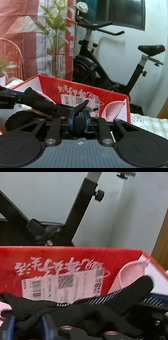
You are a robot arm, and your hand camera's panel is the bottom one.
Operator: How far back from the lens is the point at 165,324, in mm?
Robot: 161 millimeters
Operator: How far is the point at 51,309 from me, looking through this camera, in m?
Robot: 0.163 meters
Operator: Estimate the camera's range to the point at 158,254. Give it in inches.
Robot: 28.5 inches
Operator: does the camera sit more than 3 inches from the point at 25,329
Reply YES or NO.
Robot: YES
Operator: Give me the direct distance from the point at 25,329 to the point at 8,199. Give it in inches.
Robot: 33.0 inches
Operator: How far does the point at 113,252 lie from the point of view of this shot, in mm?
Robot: 320 millimeters
